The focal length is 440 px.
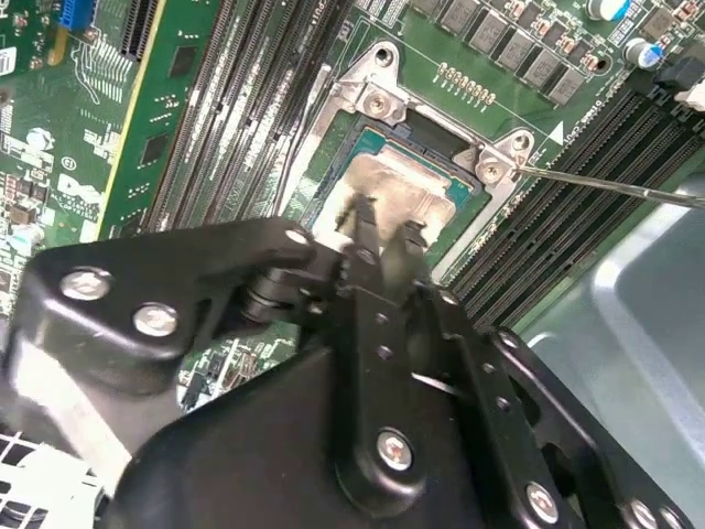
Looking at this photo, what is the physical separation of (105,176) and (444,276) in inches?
5.45

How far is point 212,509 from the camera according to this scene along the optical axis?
0.050 metres

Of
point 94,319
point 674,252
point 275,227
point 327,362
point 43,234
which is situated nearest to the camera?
point 94,319

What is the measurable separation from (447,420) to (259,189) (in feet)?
0.363

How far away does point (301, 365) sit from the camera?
0.255 feet

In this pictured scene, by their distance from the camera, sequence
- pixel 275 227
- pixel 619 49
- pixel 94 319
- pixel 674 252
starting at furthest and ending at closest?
1. pixel 674 252
2. pixel 619 49
3. pixel 275 227
4. pixel 94 319

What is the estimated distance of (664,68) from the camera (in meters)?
0.130

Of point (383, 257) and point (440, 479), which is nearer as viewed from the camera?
point (440, 479)

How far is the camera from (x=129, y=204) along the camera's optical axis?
144 millimetres

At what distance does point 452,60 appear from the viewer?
0.136 metres

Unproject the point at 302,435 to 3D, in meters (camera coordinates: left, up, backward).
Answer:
(0.007, -0.026, -0.065)

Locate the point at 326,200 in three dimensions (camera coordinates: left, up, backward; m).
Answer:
(0.009, 0.023, -0.158)

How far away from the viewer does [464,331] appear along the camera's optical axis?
111 mm

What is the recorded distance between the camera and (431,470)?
70mm

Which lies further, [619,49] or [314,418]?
[619,49]

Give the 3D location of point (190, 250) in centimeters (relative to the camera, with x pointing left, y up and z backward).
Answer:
(3.2, 0.2, -8.6)

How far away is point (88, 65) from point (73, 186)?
1.88 inches

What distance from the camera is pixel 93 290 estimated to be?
0.065 m

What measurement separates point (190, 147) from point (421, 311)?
0.098 meters

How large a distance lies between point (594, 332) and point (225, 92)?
0.163 meters

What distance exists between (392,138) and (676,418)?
125 millimetres

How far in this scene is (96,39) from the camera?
0.136m

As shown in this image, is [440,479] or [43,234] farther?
[43,234]
